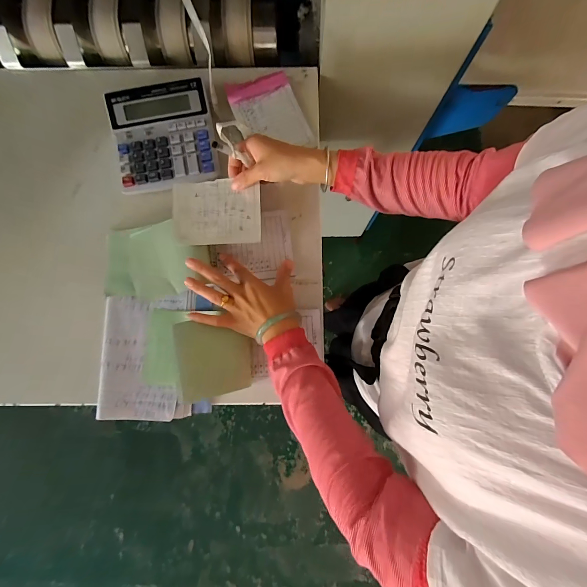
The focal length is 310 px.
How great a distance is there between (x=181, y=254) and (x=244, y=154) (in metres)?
0.165

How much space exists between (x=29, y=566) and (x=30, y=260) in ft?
4.244

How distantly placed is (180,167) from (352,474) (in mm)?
476

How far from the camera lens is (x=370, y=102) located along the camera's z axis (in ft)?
1.956

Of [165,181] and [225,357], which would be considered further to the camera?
[165,181]

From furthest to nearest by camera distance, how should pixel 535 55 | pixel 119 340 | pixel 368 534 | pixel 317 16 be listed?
pixel 535 55
pixel 317 16
pixel 119 340
pixel 368 534

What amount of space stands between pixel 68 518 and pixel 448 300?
155.7 cm

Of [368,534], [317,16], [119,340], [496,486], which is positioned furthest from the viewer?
[317,16]

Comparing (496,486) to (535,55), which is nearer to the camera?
(496,486)

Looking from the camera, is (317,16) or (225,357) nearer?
(225,357)

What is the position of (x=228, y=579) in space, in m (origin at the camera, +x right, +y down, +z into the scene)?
(-0.244, 1.080, 1.177)

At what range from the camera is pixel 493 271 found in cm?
21.7

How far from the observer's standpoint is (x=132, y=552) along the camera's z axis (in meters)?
1.173

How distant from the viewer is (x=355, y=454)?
31.4cm

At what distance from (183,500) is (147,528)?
0.162 m

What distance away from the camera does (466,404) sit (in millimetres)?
196

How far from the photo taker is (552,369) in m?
0.171

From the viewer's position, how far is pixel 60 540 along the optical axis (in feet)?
3.768

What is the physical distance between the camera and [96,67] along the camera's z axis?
0.532 m

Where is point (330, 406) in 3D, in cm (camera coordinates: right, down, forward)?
(4.1, 12.5, 34.3)

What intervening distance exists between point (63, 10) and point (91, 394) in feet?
2.262

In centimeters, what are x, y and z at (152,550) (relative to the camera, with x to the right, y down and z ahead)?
(-53.6, 97.9, 118.6)

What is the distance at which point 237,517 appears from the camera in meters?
1.196
